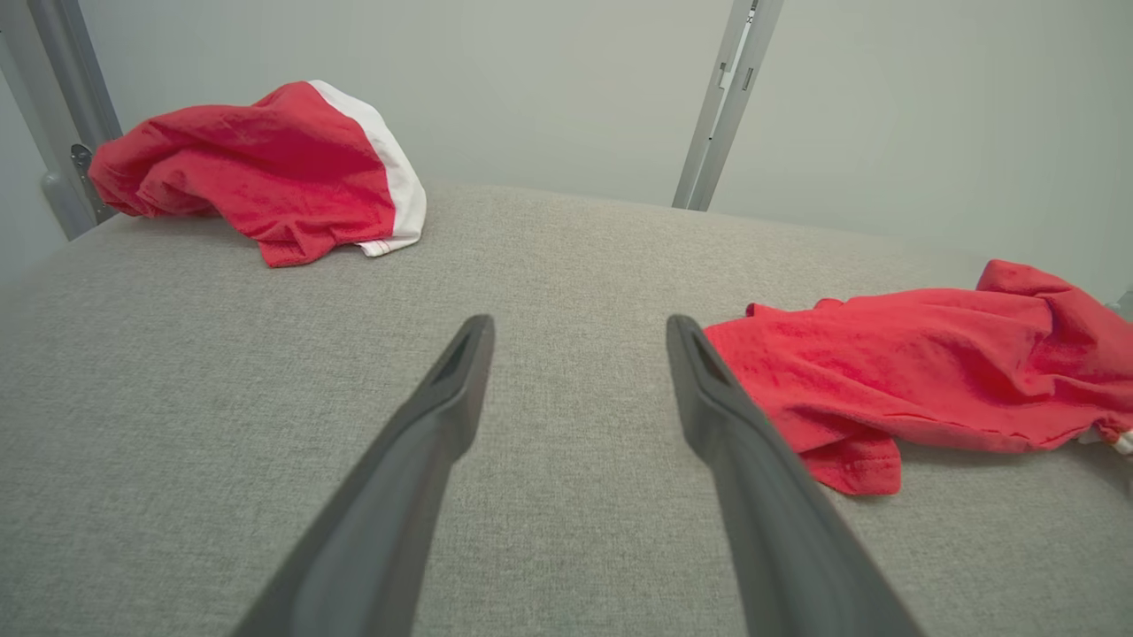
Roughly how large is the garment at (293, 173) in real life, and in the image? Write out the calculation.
Real size ≈ 22.3 cm
Opposite edges: (100, 194), (408, 161)
Size in pixels = √((408 - 100)² + (194 - 161)²) = 310 px
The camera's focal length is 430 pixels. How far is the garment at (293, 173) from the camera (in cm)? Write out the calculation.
Distance = focal length × real size / size in pixels = 430 × 22.3 / 310 = 30.9 cm
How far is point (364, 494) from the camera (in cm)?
6.1
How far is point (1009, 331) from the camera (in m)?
0.26
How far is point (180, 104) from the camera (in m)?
0.67
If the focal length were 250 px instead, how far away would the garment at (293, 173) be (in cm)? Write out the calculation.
Distance = focal length × real size / size in pixels = 250 × 22.3 / 310 = 18.0 cm
